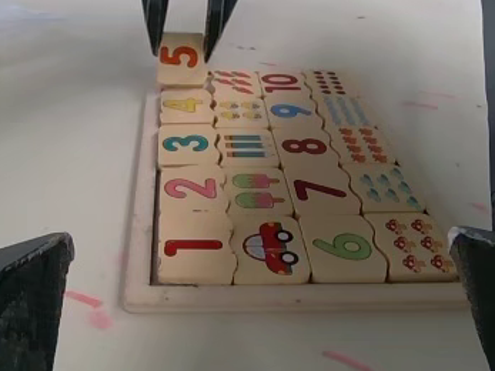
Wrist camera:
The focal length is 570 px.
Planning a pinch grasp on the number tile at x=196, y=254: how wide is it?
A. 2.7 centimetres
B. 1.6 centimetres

A.

